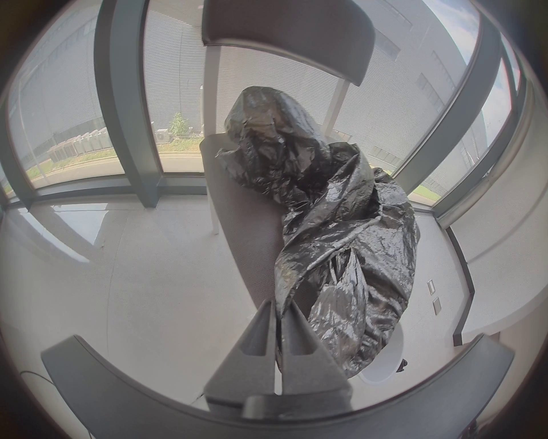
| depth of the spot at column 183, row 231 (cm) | 56.4 |
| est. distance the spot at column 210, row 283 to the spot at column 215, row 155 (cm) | 45.4 |
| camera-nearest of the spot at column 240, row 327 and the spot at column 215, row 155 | spot at column 215, row 155 |
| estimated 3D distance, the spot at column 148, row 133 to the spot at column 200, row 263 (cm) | 54.5 |
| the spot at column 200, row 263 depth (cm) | 51.7 |
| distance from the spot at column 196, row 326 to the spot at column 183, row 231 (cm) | 37.6 |
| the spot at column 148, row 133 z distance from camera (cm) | 40.4 |
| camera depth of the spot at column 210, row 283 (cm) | 48.8 |
